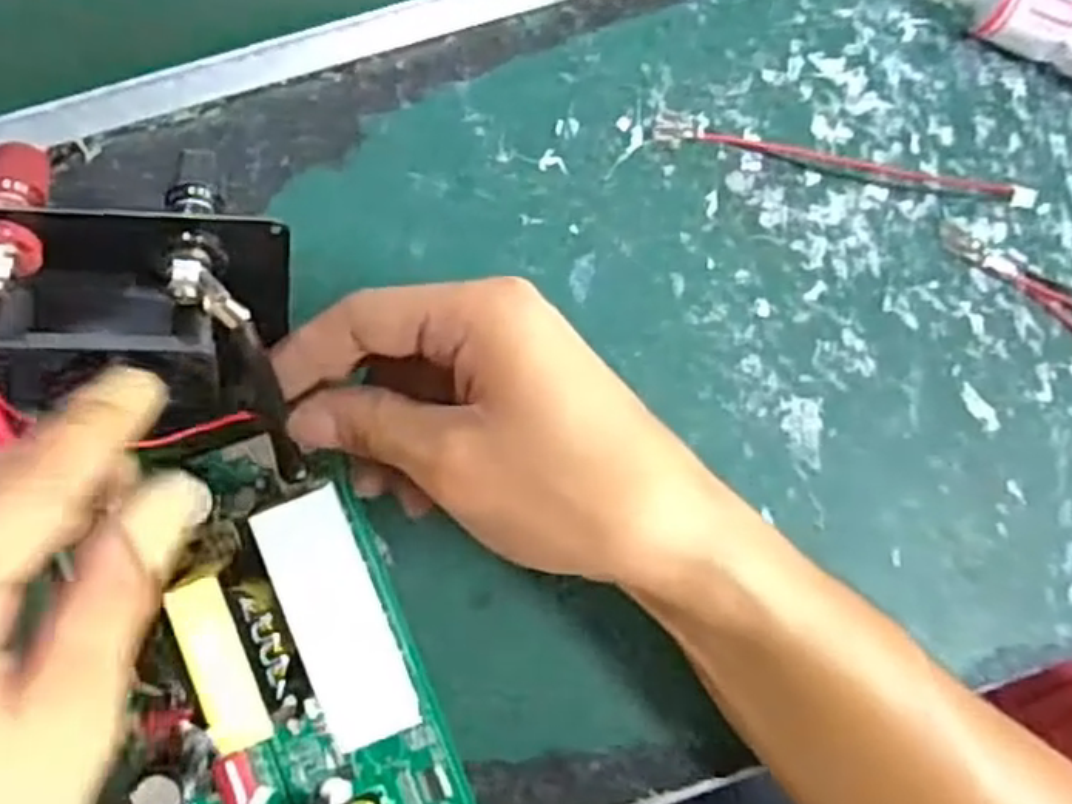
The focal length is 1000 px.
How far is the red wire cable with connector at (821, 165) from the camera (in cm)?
35.4
